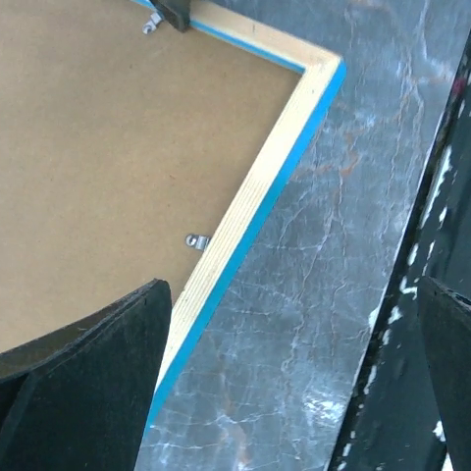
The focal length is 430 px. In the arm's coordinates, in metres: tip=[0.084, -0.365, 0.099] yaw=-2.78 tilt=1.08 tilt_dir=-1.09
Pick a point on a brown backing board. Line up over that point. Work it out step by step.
Brown backing board: pixel (73, 130)
Where the gripper would land: (329, 298)
Offset right in the image ≈ -0.166 m
Offset up in the image ≈ 0.112 m
Image right, in the arm's axes = (cos(yaw), sin(yaw)) = (cos(-2.78), sin(-2.78)) = (-0.935, -0.354)
Image up, in the arm's axes = (-sin(yaw), cos(yaw)) = (0.354, -0.935)
Move = offset right × image right + offset up × image up = -0.166 × (-0.935, -0.354) + 0.112 × (0.354, -0.935) = (0.195, -0.046) m
Target = tip + move = (0.084, -0.365) + (0.195, -0.046) = (0.279, -0.411) m
Length of the move = √(0.195² + (-0.046)²) = 0.200 m
Lined up before the move (within 0.02 m)? 0.200 ≥ 0.02, so no
